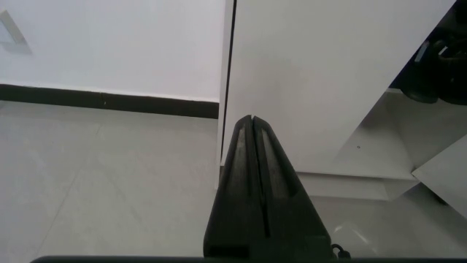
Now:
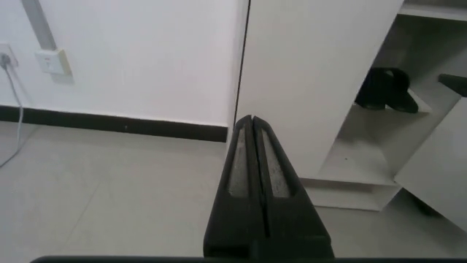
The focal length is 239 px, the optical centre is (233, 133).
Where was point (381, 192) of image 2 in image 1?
[396, 184]
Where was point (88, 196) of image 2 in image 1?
[63, 188]
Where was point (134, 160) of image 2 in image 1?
[115, 143]
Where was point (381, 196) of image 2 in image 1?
[395, 188]
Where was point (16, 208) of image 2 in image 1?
out of view
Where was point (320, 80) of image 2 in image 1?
[342, 65]
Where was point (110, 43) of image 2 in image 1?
[65, 0]
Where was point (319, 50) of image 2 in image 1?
[346, 21]
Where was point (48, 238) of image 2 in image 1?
[19, 240]
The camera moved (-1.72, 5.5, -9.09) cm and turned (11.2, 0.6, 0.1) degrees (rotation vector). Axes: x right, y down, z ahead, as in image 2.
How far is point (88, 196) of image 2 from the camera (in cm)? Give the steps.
In image 1: (63, 188)
Lens distortion: small
Without the rotation = (63, 188) rotated by (-11.2, -0.6, -0.1) degrees = (47, 241)
Disparity in y = 241 - 196 = 45 px
Pixels from centre = 241 - 133 = 108 px
Depth = (focal length * move down - pixels from centre * move ahead) / disparity = (239 * 5.5 - 108 * (-9.09)) / 45 = (1314.5 - (-981.72)) / 45 = 2296.22 / 45 = 51.0 cm
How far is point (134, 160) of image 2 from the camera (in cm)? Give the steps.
In image 1: (115, 143)
Lens distortion: small
Without the rotation = (115, 143) rotated by (-11.2, -0.6, -0.1) degrees = (109, 191)
Disparity in y = 191 - 160 = 31 px
Pixels from centre = 191 - 133 = 58 px
Depth = (focal length * move down - pixels from centre * move ahead) / disparity = (239 * 5.5 - 58 * (-9.09)) / 31 = (1314.5 - (-527.22)) / 31 = 1841.72 / 31 = 59.4 cm
